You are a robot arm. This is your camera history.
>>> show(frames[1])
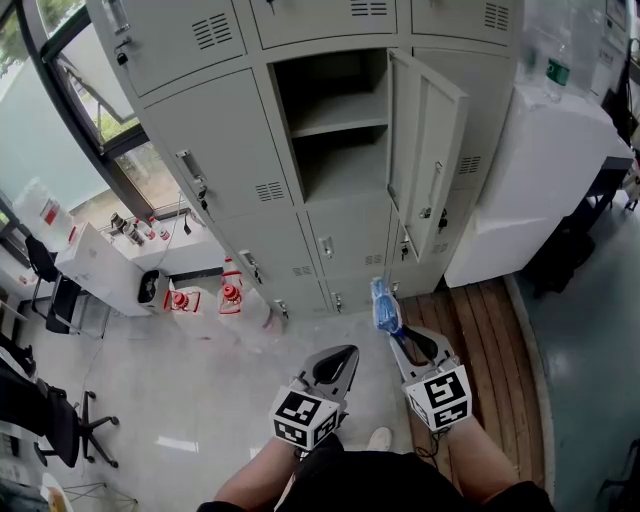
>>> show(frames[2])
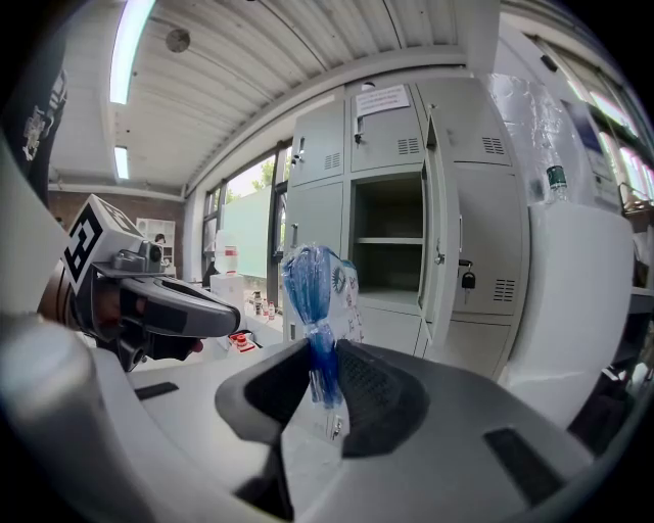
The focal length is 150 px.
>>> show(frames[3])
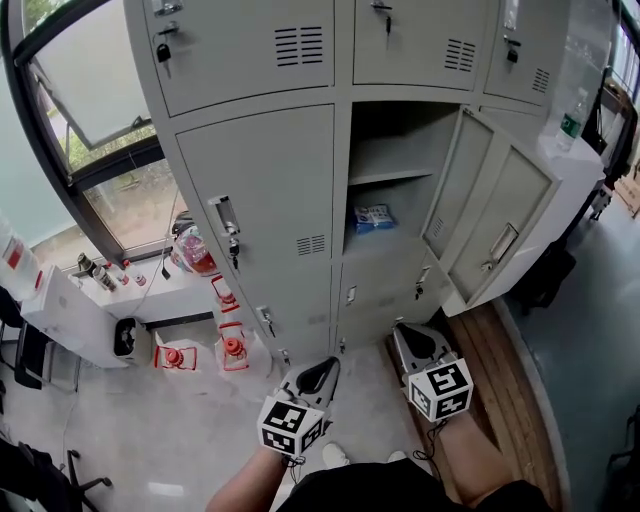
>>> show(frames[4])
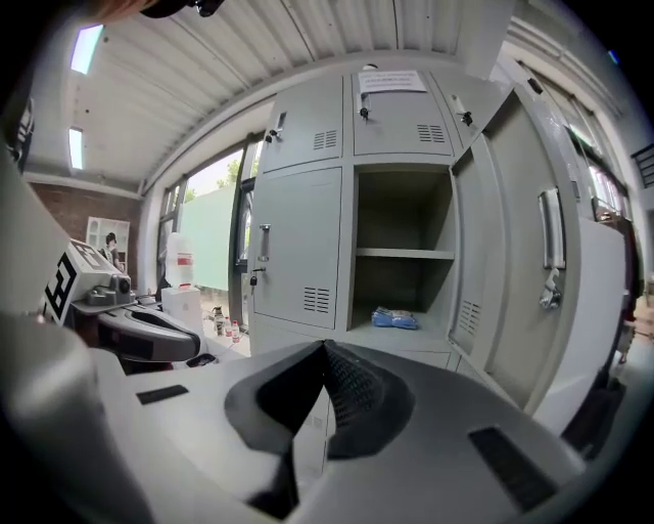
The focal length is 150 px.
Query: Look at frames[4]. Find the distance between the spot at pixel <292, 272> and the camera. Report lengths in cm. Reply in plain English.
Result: The spot at pixel <292, 272> lies at roughly 40.2 cm from the camera.
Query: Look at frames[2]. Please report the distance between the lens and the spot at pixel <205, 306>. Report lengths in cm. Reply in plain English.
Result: The spot at pixel <205, 306> sits 10.3 cm from the camera.
